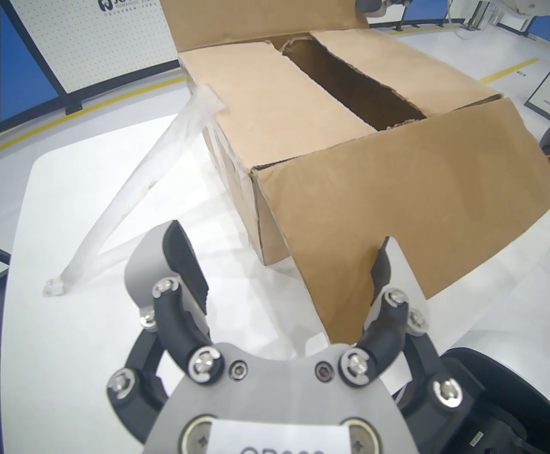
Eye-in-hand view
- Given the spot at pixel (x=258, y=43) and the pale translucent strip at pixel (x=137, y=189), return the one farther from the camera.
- the spot at pixel (x=258, y=43)
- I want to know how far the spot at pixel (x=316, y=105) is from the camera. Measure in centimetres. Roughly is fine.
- 18 centimetres
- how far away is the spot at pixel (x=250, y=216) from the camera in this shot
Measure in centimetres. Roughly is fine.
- 20 centimetres
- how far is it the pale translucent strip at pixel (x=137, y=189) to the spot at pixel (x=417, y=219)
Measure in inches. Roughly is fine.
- 10 inches
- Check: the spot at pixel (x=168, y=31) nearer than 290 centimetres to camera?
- yes
